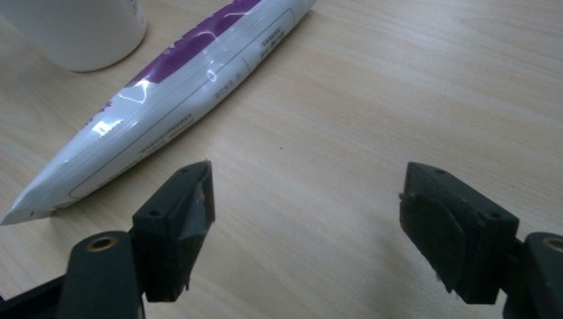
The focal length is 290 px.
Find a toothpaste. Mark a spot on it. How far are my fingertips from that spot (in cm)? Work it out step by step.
Where the fingertips would meet: at (303, 176), depth ≈ 11.2 cm
Toothpaste: at (179, 93), depth ≈ 13.9 cm
Forward = object depth - fingertip depth = 13.9 - 11.2 = 2.7 cm
Right of the fingertips ≈ -5.8 cm
Down from the fingertips ≈ -3.8 cm
Distance = √(forward² + right² + down²) = √(2.7² + (-5.8)² + (-3.8)²) = 7.4 cm
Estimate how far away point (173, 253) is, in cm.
6.5
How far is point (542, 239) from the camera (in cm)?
6.1
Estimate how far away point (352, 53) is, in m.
0.17
